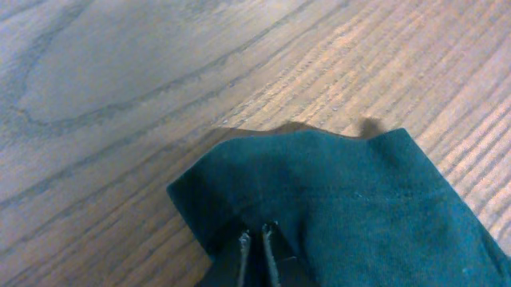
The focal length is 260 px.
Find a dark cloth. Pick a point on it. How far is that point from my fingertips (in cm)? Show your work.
Where the fingertips would meet: pixel (254, 235), depth ≈ 9.5 cm
Dark cloth: pixel (382, 228), depth ≈ 10.4 cm
Forward = object depth - fingertip depth = 10.4 - 9.5 = 0.9 cm
Right of the fingertips ≈ 5.1 cm
Down from the fingertips ≈ 0.0 cm
Straight-line distance = √(forward² + right² + down²) = √(0.9² + 5.1² + 0.0²) = 5.2 cm
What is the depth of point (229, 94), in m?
0.12
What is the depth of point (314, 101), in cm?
11.8
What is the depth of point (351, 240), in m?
0.10
